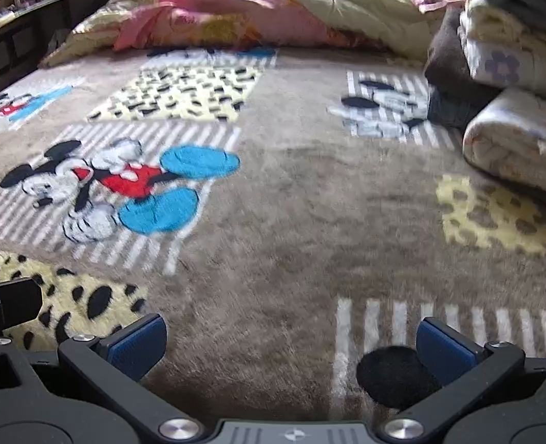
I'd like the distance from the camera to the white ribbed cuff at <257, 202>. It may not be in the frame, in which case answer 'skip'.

skip

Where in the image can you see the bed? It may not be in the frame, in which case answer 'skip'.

<277, 210>

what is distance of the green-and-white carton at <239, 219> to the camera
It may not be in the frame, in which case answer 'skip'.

skip

